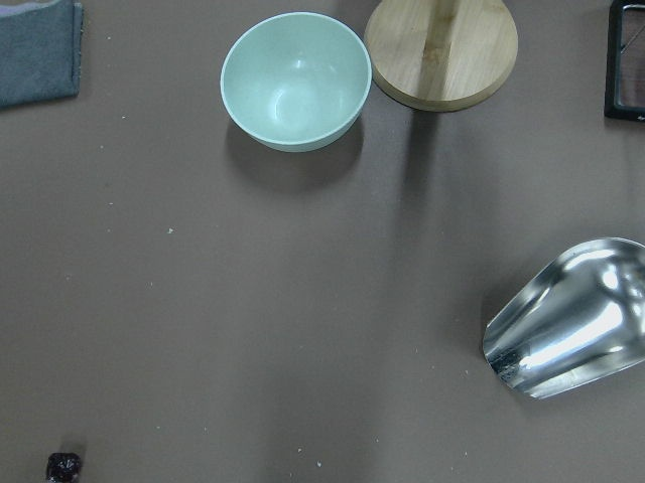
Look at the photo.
Estimate the true distance between pixel (456,300) and pixel (188,49).
roughly 372 millimetres
How far from the camera would you say pixel (542,150) is?
roughly 428 millimetres
Give the depth of pixel (333,351) relative to the camera.
roughly 400 millimetres
From the camera's point of view, which is nearer: pixel (188,49) or pixel (456,300)?
pixel (456,300)
camera to pixel (549,177) distance pls
roughly 421 millimetres
how far away is pixel (15,183) from the camera in this shot
roughly 471 millimetres
How far is pixel (570,54) from me, looking through this camera?
roughly 451 millimetres
